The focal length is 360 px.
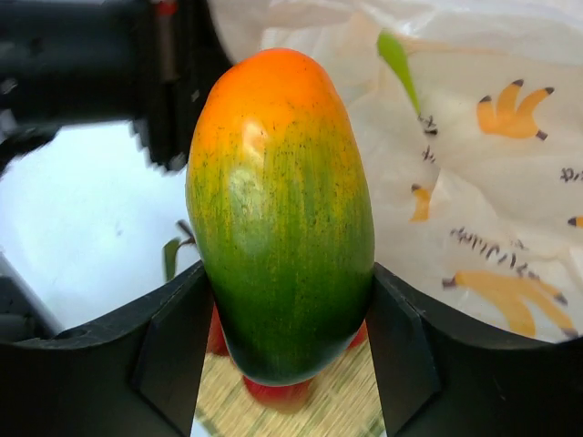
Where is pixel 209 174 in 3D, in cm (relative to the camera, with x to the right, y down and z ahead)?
(-2.3, -1.2, 10.3)

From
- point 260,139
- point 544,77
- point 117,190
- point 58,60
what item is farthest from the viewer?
point 117,190

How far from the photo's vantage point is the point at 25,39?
14.1cm

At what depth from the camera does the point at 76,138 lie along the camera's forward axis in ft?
1.668

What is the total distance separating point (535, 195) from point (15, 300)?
594mm

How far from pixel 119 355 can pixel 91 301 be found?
0.419 m

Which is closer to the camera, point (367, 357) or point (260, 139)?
point (260, 139)

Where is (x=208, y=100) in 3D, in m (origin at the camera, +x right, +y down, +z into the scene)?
(-0.025, -0.037, 0.114)

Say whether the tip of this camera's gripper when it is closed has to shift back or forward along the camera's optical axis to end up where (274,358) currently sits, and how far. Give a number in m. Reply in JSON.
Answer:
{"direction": "back", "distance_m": 0.032}

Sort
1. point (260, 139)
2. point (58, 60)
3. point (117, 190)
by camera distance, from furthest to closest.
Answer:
point (117, 190) > point (58, 60) > point (260, 139)

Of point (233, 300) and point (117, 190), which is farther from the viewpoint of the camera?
point (117, 190)

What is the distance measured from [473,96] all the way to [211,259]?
28.9 cm

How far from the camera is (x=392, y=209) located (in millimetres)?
310

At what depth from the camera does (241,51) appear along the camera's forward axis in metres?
0.195

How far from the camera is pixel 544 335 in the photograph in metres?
0.250

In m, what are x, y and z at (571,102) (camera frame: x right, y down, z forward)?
(0.217, -0.088, 0.272)

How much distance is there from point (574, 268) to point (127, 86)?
12.04 inches

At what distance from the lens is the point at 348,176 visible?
10.4 cm

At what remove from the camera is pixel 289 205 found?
0.316ft

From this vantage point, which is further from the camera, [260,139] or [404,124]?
[404,124]

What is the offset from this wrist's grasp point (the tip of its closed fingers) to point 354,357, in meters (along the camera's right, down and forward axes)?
(0.054, 0.094, 0.144)

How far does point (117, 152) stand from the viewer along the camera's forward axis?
0.466 metres

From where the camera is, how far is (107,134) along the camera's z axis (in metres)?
0.483

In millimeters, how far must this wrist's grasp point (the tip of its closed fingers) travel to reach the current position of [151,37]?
114

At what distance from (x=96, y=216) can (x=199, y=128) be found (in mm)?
408

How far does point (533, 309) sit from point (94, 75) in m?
0.307

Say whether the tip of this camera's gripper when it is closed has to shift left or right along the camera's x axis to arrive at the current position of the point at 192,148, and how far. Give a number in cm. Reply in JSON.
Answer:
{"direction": "left", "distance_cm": 3.0}
